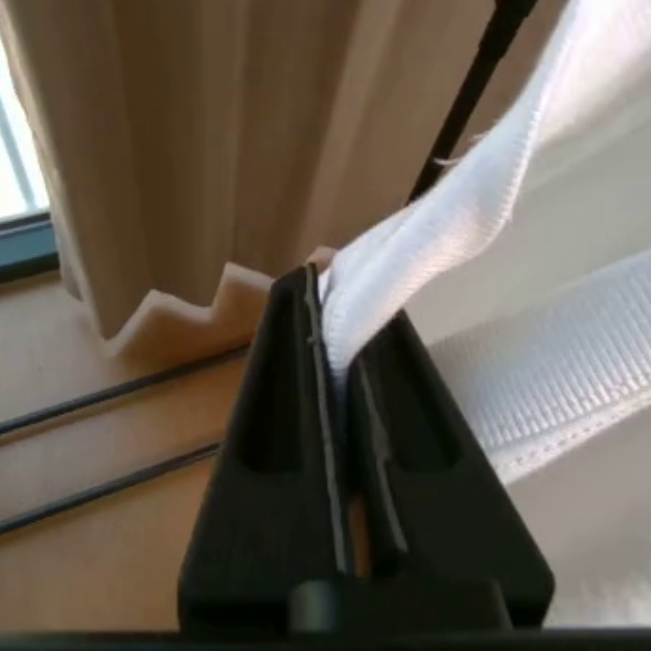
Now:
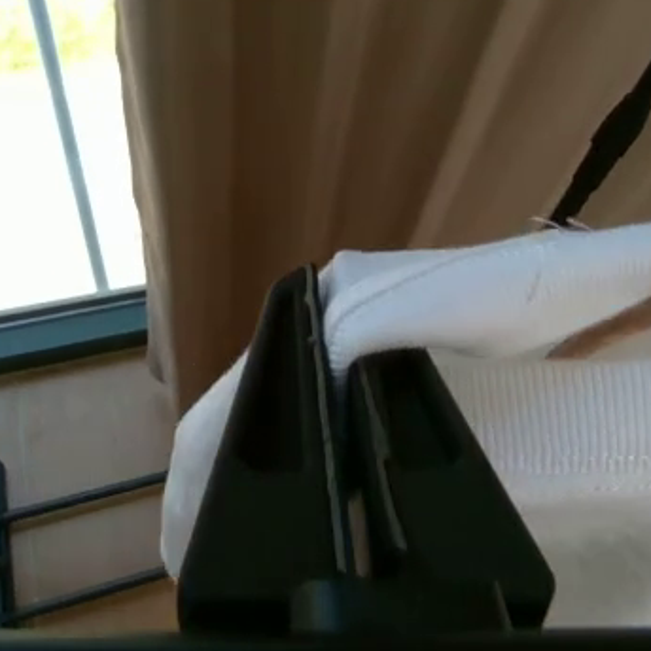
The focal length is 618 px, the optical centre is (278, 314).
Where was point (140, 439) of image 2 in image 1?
[66, 363]
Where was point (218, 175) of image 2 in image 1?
[106, 64]
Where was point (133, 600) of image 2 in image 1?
[69, 522]
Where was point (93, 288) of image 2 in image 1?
[3, 211]
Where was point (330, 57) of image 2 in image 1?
out of view
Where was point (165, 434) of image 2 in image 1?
[91, 356]
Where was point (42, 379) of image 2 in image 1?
out of view
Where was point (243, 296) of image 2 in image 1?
[155, 204]
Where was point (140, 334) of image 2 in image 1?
[53, 255]
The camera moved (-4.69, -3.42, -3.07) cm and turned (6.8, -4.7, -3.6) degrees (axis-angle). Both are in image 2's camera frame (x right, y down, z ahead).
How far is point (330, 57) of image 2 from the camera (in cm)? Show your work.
Match in image 1: out of view, so can't triangulate
Depth by eye ≈ 65.5 cm
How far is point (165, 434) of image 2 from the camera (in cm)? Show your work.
Match in image 1: (91, 356)
Lens distortion: small
Without the rotation = (91, 356) rotated by (-6.8, 4.7, 3.6) degrees = (138, 419)
Parallax in x = 138 − 165 = -27 px
Pixels from centre = 138 − 278 = -140 px
Depth = (focal length × move right − pixels from centre × move ahead) / parallax = (618 × (-4.69) − (-140) × (-3.07)) / (-27) = (-2898.42 − 429.8) / (-27) = -3328.22 / (-27) = 123.3 cm
